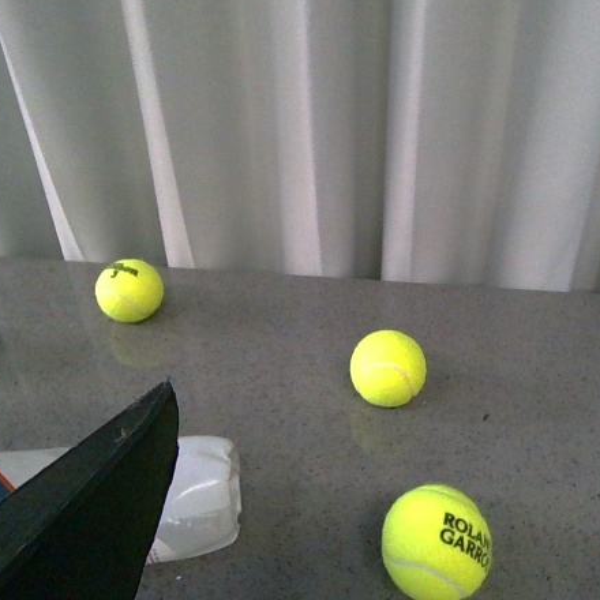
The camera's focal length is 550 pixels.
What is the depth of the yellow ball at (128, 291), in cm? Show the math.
Real size ≈ 6.8 cm
Opposite edges: (96, 291), (162, 291)
Size in the image = 162 - 96 = 66 px
Distance from the camera = focal length · real size / size in the image = 550 · 6.8 / 66 = 56.7 cm
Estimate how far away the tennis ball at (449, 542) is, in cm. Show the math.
Real size ≈ 6.3 cm
Opposite edges: (382, 542), (490, 542)
Size in the image = 490 - 382 = 108 px
Distance from the camera = focal length · real size / size in the image = 550 · 6.3 / 108 = 32.1 cm
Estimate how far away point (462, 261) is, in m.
0.695
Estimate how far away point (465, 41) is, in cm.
54.1
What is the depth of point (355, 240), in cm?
70.2
